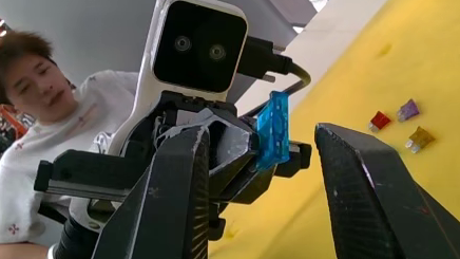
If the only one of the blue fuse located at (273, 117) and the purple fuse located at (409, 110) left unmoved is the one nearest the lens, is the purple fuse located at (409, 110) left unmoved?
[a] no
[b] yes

a

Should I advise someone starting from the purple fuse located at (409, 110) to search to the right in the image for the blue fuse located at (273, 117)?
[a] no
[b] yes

a

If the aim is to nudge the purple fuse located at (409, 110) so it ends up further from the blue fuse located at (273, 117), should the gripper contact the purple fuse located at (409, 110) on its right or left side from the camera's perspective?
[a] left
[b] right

a

